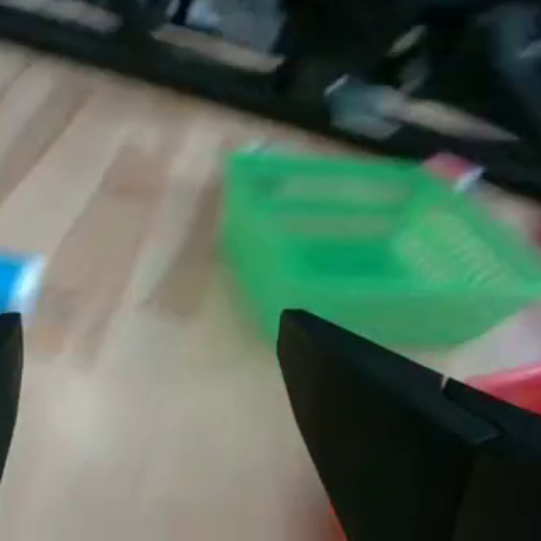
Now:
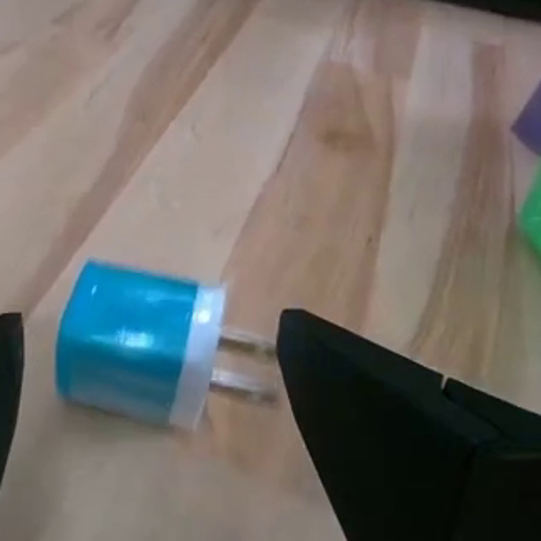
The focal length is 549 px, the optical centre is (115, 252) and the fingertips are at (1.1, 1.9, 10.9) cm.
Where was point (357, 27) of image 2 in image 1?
[152, 122]
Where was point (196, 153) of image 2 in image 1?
[37, 199]
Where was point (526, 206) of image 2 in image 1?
[223, 228]
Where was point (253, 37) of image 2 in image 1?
[79, 131]
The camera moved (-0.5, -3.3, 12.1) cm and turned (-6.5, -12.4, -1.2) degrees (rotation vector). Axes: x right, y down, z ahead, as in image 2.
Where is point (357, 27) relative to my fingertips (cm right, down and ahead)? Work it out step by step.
Same point in image 1: (152, 122)
Lens distortion: small
Corrected for the turn = (152, 122) rotated by (6.5, 12.4, 1.2) degrees = (282, 49)
Disparity in x = 282 − 357 = -75 px
Pixels from centre = 282 − 115 = 167 px
Depth = (focal length × move right − pixels from centre × move ahead) ÷ disparity = (549 × (-0.5) − 167 × 12.1) ÷ (-75) = (-274.5 − 2020.7) ÷ (-75) = -2295.2 ÷ (-75) = 30.6 cm
Right of the camera ≈ 13.6 cm
Down from the camera ≈ -12.6 cm
Offset = (right, down, depth) − fingertips = (13.6, -12.6, 30.6) − (1.1, 1.9, 10.9) = (12.5, -14.5, 19.7) cm
Between the fingers? no
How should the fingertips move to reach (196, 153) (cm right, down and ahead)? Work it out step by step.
Same point in image 1: (37, 199)
Lens distortion: small
Corrected for the turn = (37, 199) rotated by (6.5, 12.4, 1.2) degrees = (158, 135)
Disparity in x = 158 − 196 = -38 px
Pixels from centre = 158 − 115 = 43 px
Depth = (focal length × move right − pixels from centre × move ahead) ÷ disparity = (549 × (-0.5) − 43 × 12.1) ÷ (-38) = (-274.5 − 520.3) ÷ (-38) = -794.8 ÷ (-38) = 20.9 cm
Right of the camera = (x − centre x) × depth ÷ focal length = (196 − 115) × 20.9 ÷ 549 = 3.1 cm
Down from the camera = (y − centre y) × depth ÷ focal length = (153 − 252) × 20.9 ÷ 549 = -3.8 cm
Offset = (right, down, depth) − fingertips = (3.1, -3.8, 20.9) − (1.1, 1.9, 10.9) = (2.0, -5.7, 10.0) cm
Between the fingers? no
